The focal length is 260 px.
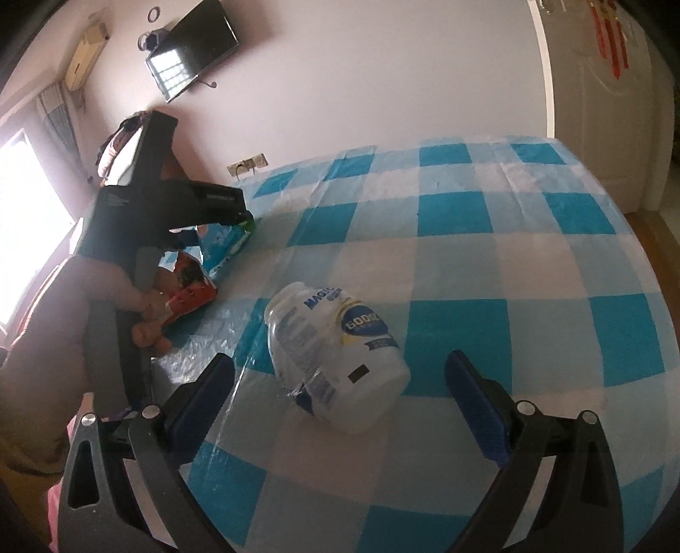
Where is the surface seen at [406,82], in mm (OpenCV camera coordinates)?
(291, -901, 910)

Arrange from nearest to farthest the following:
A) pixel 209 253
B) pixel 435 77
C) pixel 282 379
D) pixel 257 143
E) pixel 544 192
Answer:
pixel 282 379
pixel 544 192
pixel 209 253
pixel 435 77
pixel 257 143

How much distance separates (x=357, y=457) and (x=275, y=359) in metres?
0.06

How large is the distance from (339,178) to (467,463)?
0.28m

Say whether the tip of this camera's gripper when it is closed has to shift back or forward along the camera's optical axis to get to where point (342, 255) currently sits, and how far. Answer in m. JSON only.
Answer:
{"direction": "forward", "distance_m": 0.063}

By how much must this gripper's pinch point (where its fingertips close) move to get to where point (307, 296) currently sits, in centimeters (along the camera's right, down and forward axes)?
(-1.9, -2.8, 0.9)

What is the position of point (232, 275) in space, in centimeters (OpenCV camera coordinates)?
(-10.1, -0.6, 22.5)

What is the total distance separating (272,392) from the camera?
0.14 meters

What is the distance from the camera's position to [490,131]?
95.3cm

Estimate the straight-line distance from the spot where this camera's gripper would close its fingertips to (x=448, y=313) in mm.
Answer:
59

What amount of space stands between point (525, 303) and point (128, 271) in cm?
23.7

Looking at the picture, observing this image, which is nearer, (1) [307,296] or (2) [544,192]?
(1) [307,296]

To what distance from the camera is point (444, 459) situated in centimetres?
8.7

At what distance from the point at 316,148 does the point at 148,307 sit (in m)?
1.42

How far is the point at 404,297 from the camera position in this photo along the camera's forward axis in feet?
0.49

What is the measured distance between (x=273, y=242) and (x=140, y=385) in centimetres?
16.8

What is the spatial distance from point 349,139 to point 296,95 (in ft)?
1.25

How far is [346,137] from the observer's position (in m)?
1.23

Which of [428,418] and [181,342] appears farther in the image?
[181,342]

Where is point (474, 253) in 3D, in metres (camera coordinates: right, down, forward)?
(0.084, -0.018, 0.152)

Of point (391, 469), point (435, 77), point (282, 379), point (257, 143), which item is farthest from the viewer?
point (257, 143)

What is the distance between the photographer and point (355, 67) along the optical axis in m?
0.91

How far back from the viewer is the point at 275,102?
1.14 metres

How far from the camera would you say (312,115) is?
1168 millimetres

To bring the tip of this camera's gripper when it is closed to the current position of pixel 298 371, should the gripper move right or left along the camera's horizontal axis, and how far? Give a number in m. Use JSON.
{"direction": "left", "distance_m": 0.022}

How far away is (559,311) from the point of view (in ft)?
0.35

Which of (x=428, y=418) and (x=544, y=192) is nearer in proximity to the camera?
(x=428, y=418)
